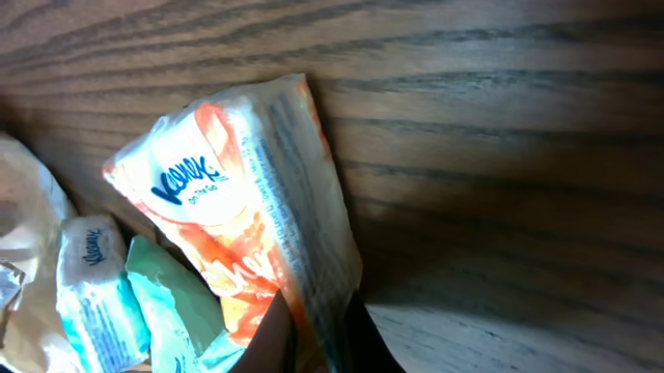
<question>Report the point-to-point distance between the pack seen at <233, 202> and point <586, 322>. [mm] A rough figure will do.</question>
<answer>80</answer>
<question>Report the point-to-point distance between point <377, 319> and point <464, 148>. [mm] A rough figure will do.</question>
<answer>61</answer>
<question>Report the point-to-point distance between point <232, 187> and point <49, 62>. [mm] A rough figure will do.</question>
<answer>125</answer>
